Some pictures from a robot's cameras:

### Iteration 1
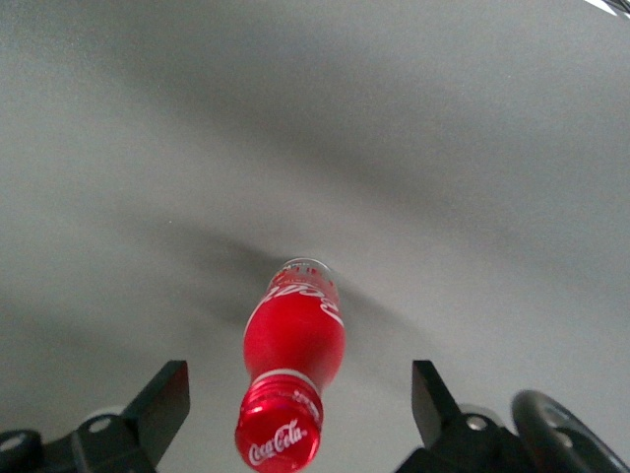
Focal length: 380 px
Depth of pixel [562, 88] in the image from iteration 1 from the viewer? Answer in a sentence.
Its depth is about 11.1 inches.

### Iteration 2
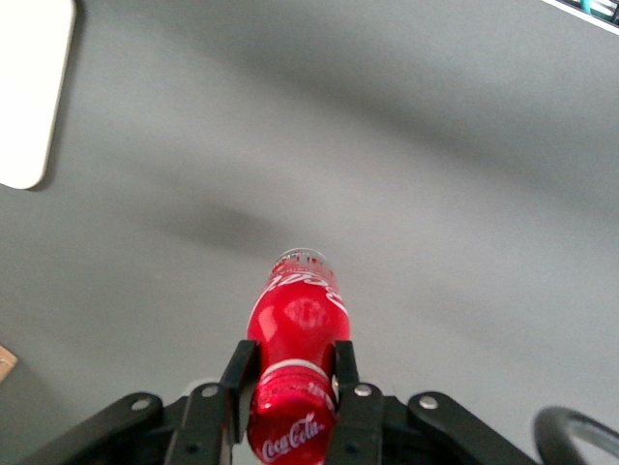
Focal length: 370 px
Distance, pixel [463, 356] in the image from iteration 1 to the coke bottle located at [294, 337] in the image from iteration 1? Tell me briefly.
approx 8.0 inches

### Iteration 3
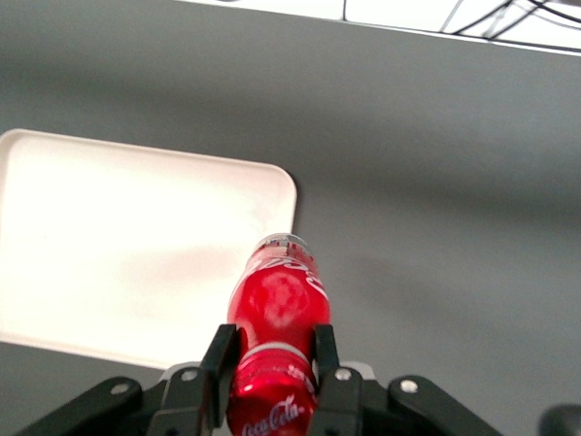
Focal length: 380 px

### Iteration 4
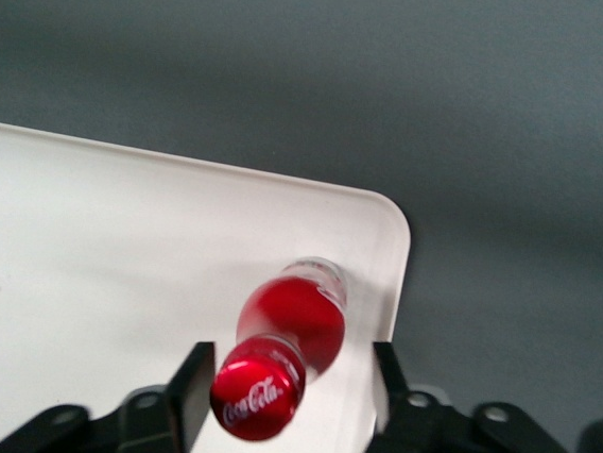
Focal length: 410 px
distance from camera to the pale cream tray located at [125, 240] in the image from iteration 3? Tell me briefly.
About 18.0 inches from the camera.
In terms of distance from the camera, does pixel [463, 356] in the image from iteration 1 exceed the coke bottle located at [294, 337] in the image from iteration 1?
yep
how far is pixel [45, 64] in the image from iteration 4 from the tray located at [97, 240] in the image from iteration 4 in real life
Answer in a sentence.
It's about 5.7 inches.
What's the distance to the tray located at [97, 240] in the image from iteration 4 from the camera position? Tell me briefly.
About 12.6 inches from the camera.
